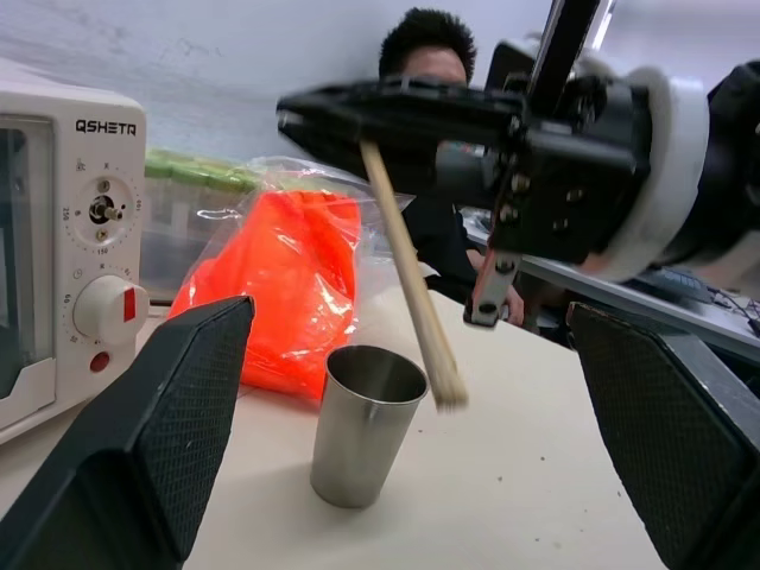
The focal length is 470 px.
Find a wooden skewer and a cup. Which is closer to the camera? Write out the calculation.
Wooden skewer: at (410, 279), depth ≈ 10.2 cm
Cup: at (362, 420), depth ≈ 25.3 cm
Comparison: 10.2 < 25.3
Closer: wooden skewer
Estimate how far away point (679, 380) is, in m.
0.067
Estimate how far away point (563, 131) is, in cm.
12.9
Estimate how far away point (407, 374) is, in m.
0.283
